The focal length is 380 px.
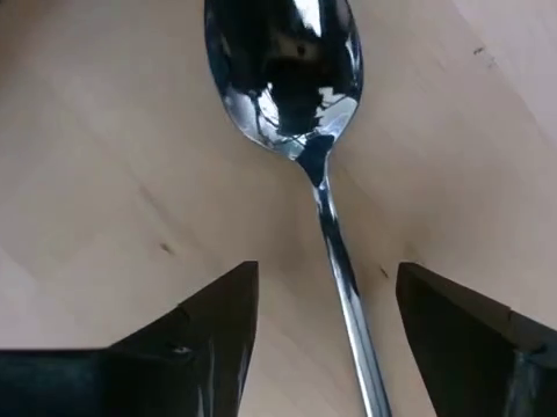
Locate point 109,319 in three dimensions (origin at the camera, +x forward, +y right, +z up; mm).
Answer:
(129, -58, -38)

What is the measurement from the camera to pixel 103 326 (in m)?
0.130

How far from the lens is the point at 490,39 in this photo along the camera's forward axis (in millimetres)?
102

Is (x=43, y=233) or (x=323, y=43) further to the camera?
(x=43, y=233)

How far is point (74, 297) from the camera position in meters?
0.126

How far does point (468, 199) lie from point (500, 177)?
0.011 m

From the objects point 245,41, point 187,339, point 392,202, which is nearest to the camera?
point 187,339

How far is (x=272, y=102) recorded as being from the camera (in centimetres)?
9.5

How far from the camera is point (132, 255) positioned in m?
0.122

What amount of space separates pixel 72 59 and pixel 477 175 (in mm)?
122

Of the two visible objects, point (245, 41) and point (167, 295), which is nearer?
point (245, 41)

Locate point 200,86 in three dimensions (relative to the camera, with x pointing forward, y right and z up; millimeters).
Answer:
(106, -22, 34)

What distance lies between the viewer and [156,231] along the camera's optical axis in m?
0.119

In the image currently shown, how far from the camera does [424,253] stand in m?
0.120

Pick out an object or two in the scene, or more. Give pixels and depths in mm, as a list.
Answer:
- spoon (296, 80): 94 mm

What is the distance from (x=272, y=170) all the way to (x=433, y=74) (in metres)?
0.053

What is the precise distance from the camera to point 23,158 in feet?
0.370

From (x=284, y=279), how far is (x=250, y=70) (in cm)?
6.6
